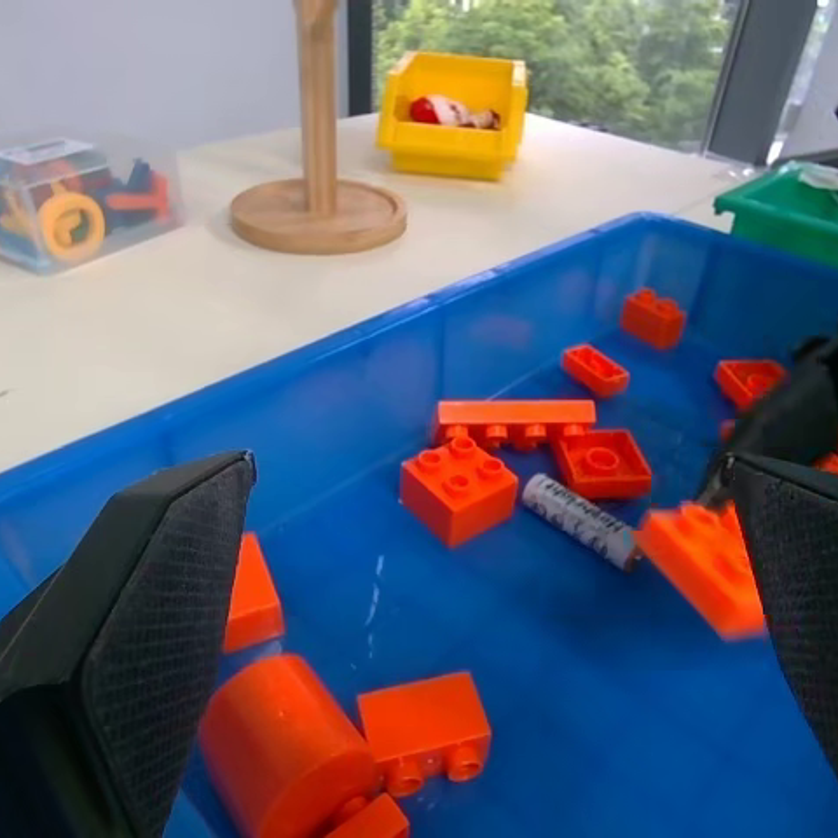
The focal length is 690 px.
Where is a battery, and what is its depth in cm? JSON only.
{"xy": [582, 519], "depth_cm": 24.2}
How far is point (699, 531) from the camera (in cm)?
17.1
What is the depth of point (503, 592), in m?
0.229
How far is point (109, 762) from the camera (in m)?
0.060
